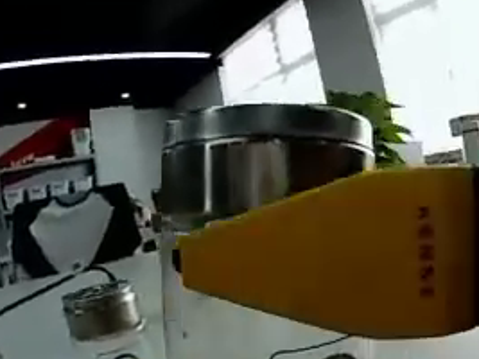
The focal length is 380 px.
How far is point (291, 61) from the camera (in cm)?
344.7
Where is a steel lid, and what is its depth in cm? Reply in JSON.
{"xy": [232, 121], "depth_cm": 7.4}
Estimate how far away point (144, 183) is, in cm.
509.7
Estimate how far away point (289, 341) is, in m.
0.08
